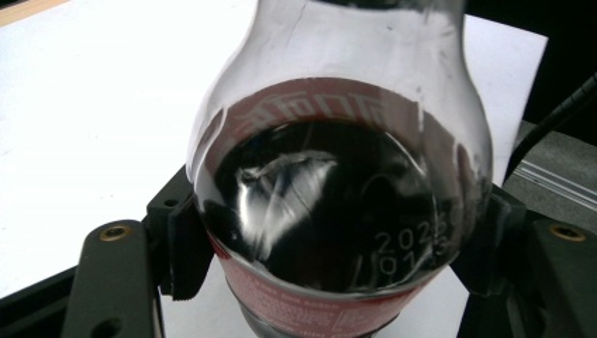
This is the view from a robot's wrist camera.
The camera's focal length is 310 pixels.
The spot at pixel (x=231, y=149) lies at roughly 2.9 in from the camera.
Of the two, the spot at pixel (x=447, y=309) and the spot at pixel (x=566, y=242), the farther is the spot at pixel (x=447, y=309).
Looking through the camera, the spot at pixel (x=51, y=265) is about 6.9 in away.
